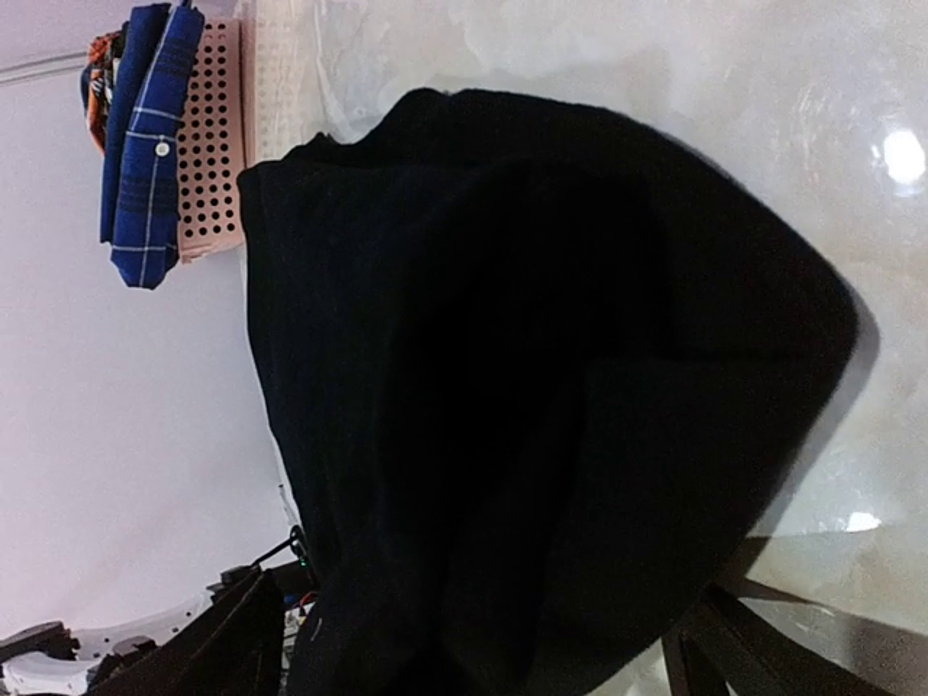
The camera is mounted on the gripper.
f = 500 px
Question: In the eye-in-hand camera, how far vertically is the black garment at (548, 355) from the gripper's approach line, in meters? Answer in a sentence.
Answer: In the wrist camera image, the vertical offset of the black garment at (548, 355) from the gripper's pointing line is 0.048 m up.

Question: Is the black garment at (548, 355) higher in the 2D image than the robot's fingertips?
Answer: Yes.

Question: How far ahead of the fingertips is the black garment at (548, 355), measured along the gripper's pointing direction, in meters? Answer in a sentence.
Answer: Projected onto the approach axis, the distance from the fingertips to the black garment at (548, 355) comes to 0.017 m.

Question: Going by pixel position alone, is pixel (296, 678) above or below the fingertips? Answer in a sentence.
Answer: In the photo, pixel (296, 678) is below the fingertips.

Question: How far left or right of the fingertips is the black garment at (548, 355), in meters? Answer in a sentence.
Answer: Compared with the fingertips, the black garment at (548, 355) sits off to the side by 0.014 m to the right.

